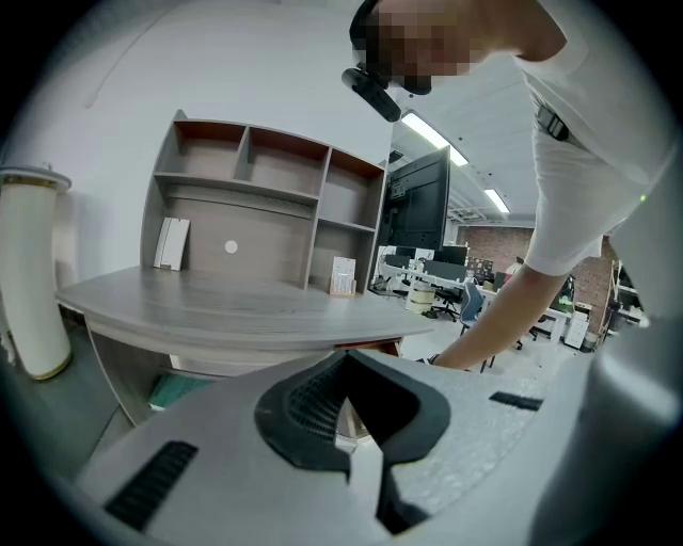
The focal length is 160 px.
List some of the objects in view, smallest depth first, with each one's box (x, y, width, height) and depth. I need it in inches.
1. black monitor: [378, 147, 72, 103]; 40.4 in
2. blue office chair: [460, 283, 35, 90]; 55.2 in
3. black monitor: [433, 246, 34, 20]; 87.0 in
4. black office chair: [427, 287, 34, 35]; 109.0 in
5. black monitor: [395, 246, 21, 13]; 136.3 in

